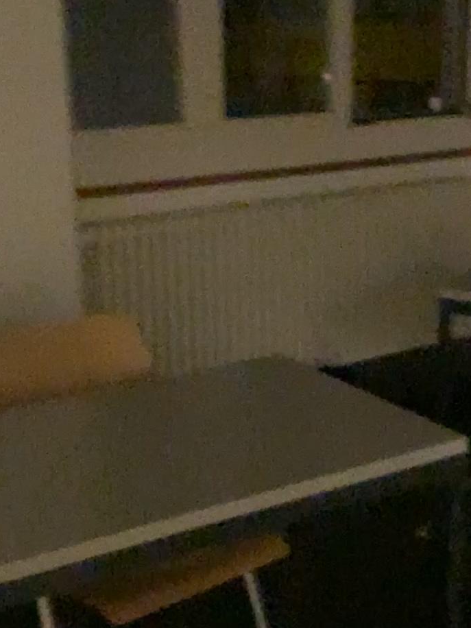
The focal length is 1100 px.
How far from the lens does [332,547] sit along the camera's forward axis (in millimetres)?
3025

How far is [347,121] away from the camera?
160 inches

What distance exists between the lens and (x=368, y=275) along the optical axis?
159 inches

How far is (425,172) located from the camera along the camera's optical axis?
420 cm

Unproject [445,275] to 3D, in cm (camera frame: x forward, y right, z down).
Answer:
(418, 80, -15)

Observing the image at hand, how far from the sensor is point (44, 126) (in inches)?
112

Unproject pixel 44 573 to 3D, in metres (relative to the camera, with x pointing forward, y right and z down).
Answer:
(1.54, -0.26, 0.36)

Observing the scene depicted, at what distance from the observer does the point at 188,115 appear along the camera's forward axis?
3691 millimetres

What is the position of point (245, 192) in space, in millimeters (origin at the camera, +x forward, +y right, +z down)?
(3721, 34, -408)

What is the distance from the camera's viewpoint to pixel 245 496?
5.54 feet

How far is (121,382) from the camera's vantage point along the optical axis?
7.58 feet

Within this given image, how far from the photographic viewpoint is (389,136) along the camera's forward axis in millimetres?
4131
